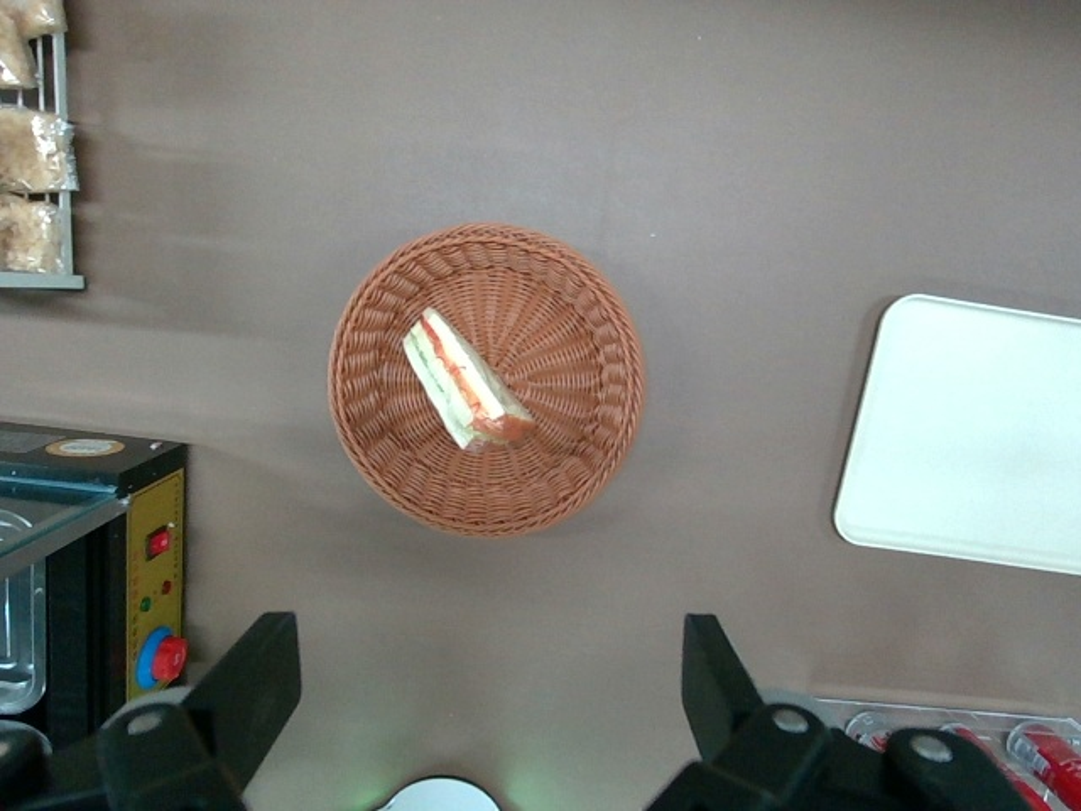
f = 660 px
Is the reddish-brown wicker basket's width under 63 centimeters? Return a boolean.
true

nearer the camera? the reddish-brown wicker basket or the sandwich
the sandwich

